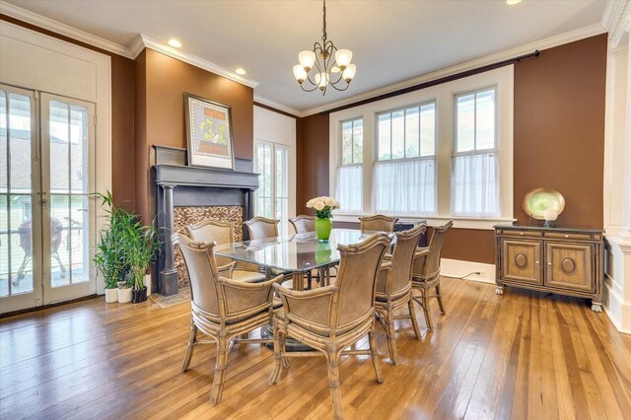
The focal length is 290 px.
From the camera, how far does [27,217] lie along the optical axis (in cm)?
305

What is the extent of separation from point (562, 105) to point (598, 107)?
0.33 metres

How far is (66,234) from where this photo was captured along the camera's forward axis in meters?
3.31

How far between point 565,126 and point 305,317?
3.94 m

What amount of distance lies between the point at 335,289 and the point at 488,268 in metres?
3.42

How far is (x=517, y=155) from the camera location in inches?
149

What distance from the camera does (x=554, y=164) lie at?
3.54 meters

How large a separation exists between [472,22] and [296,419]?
13.1 ft

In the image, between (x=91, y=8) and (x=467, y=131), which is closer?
(x=91, y=8)

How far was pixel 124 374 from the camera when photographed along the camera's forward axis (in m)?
1.93

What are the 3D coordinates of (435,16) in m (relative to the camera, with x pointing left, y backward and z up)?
(-1.27, -3.02, 2.05)

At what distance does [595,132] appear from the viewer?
3.29 m

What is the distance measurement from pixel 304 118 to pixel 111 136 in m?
3.72

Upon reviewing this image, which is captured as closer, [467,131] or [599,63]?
[599,63]

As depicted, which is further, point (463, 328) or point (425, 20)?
point (425, 20)

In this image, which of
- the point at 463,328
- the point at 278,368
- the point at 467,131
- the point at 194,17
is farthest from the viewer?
the point at 467,131

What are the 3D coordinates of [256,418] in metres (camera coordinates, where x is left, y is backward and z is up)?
(0.31, -1.53, -1.12)

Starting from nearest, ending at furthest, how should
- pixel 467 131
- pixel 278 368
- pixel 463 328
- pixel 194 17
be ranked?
pixel 278 368 < pixel 463 328 < pixel 194 17 < pixel 467 131

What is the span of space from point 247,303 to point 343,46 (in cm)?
333

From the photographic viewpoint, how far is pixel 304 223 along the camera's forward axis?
3852mm

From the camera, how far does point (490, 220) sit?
12.9 feet

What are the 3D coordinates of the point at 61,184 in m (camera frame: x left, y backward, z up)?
(2.91, -3.27, 0.29)

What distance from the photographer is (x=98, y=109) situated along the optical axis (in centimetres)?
351
